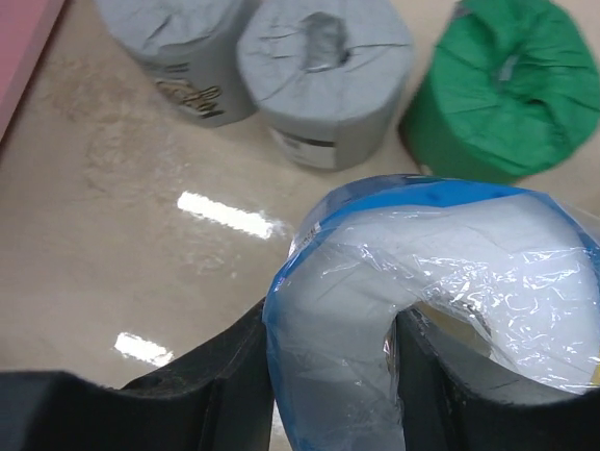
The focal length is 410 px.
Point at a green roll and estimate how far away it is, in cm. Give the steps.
Position in the image: (506, 101)
Endpoints: (432, 59), (590, 134)
Apparent span = √((590 - 432)² + (134 - 59)²) = 175 px
Real span ≈ 10.9 cm
Distance from the camera = focal length × real span / apparent span = 410 × 10.9 / 175 = 25.5 cm
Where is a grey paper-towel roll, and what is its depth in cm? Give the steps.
Position in the image: (324, 65)
Endpoints: (246, 84), (403, 84)
Apparent span = 403 - 246 = 157 px
Real span ≈ 9.9 cm
Distance from the camera = focal length × real span / apparent span = 410 × 9.9 / 157 = 25.9 cm
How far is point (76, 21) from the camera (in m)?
0.372
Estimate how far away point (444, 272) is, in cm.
13.0
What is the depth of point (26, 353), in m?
0.347
